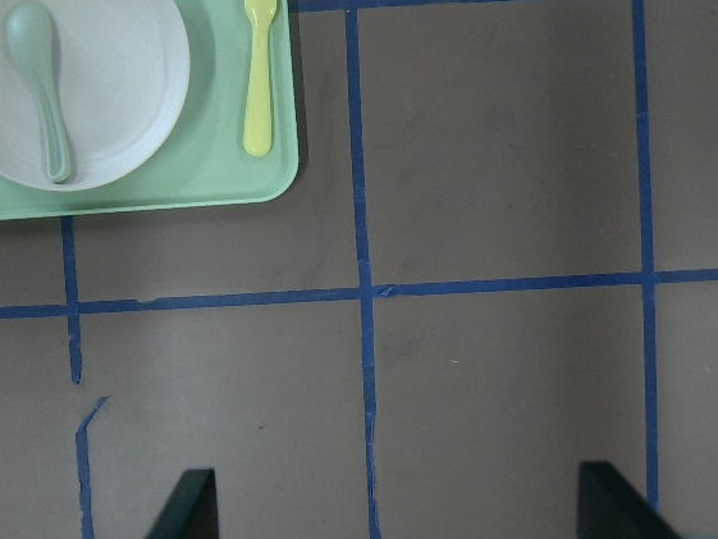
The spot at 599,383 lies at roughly 51 cm from the camera.
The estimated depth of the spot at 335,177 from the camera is 49 cm.
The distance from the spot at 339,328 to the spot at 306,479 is 13 cm.
